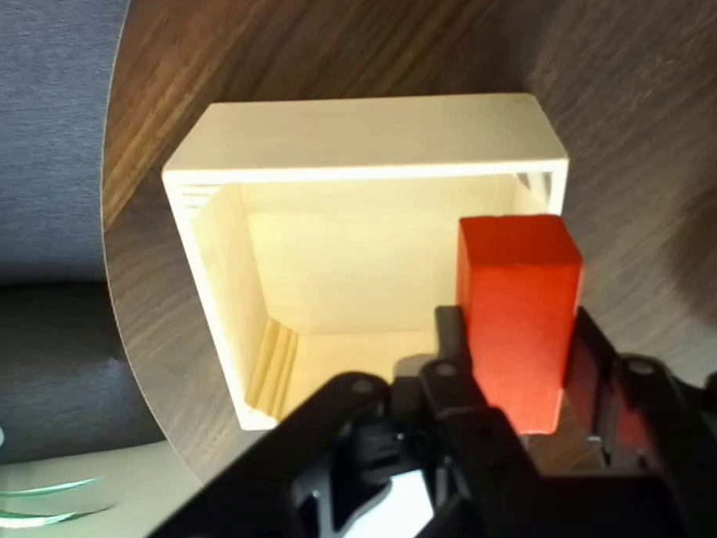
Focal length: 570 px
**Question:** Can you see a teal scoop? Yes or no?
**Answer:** no

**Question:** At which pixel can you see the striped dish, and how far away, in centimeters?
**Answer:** The camera can't see the striped dish from here.

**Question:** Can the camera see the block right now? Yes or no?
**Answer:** yes

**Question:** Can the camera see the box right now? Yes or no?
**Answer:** yes

